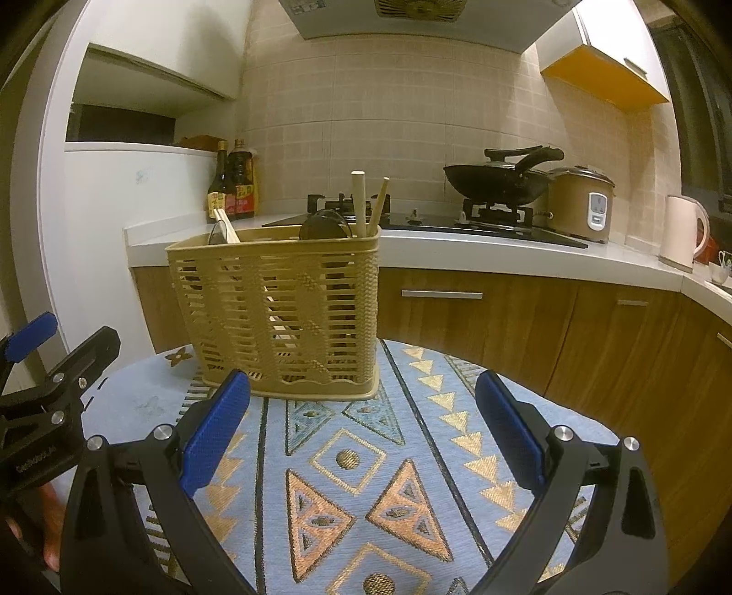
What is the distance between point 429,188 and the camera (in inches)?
37.82

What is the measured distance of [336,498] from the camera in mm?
156

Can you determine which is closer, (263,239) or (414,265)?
(263,239)

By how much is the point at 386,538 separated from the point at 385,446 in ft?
0.261

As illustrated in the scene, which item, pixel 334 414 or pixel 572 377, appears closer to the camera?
pixel 334 414

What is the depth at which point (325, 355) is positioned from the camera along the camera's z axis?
0.768ft

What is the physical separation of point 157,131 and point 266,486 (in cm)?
131.9

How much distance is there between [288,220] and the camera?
2.138 feet

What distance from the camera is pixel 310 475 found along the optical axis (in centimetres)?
17.4

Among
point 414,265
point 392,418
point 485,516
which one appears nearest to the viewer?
point 485,516

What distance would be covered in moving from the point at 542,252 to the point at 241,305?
0.473 meters

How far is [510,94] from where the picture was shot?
2.555 feet

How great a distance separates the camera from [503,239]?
1.614ft

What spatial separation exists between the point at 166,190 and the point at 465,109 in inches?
41.23

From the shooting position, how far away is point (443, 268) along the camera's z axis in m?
0.452

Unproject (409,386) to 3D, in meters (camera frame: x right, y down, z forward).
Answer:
(0.044, 0.086, 0.267)

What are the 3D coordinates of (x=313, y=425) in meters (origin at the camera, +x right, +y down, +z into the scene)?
(-0.044, 0.108, 0.221)

